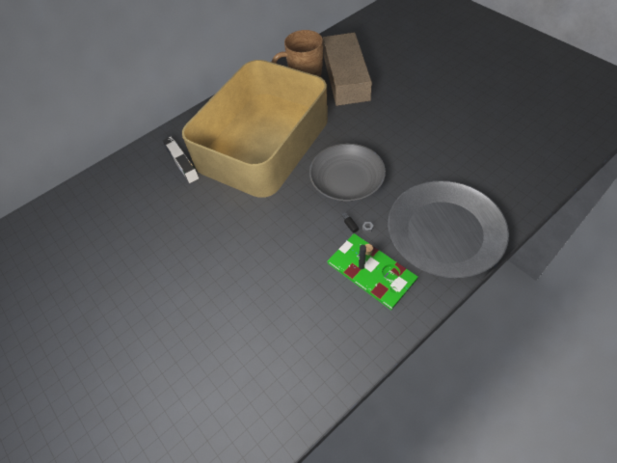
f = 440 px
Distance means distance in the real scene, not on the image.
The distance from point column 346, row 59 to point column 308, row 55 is 3.4 inches.
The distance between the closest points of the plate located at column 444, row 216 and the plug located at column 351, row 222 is 1.9 inches.
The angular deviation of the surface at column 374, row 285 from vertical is 90 deg.
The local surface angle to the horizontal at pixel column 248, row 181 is 90 deg.
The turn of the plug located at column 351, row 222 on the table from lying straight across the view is 61 deg.
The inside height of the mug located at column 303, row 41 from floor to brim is 3.3 inches.
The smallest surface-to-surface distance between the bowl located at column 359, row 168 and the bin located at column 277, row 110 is 1.3 inches.
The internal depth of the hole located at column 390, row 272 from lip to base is 0.3 inches.
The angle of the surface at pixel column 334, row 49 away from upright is 90 deg.
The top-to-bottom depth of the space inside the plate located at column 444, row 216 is 0.6 inches.
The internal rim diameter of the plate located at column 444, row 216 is 7.2 inches.
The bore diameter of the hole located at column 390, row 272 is 1.1 inches.
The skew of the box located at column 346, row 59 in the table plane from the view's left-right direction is 82 deg.
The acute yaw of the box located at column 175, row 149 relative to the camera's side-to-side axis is 57 deg.
